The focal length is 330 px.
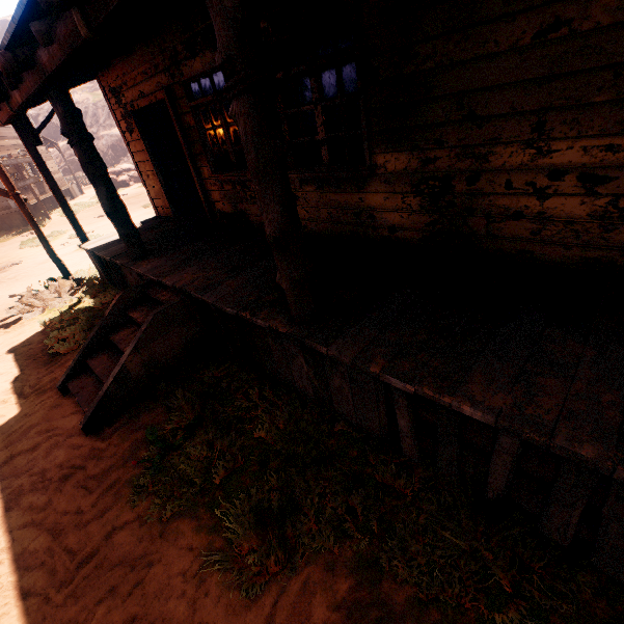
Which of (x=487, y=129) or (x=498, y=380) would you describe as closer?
(x=498, y=380)

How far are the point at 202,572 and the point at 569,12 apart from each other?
464 cm

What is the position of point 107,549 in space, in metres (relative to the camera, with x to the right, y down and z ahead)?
(-1.66, 1.92, 2.69)

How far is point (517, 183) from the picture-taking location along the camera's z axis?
2910mm

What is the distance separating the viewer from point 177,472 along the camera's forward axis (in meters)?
3.12

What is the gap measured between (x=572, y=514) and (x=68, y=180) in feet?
120

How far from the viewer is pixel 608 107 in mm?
2321

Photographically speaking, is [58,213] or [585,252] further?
[58,213]

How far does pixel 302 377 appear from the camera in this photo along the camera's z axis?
11.2 feet

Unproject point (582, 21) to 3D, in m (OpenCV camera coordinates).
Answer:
(1.79, -1.93, 2.19)

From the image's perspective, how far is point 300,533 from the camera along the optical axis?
2510 millimetres

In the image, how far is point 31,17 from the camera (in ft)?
9.02

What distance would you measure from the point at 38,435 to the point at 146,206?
14.0 metres

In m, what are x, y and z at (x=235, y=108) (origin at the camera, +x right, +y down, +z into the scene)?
(-0.50, -1.32, 2.15)

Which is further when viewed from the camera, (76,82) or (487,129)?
(76,82)

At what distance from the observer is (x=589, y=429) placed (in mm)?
1714

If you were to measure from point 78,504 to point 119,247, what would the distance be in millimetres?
4950

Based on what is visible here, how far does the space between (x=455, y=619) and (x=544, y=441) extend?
3.98 ft

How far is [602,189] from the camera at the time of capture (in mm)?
2553

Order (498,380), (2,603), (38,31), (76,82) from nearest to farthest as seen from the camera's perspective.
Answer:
(498,380), (2,603), (38,31), (76,82)

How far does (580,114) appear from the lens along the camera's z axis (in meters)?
2.43

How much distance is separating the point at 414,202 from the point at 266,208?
6.36ft

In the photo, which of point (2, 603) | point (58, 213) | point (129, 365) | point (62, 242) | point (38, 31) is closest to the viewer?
point (2, 603)
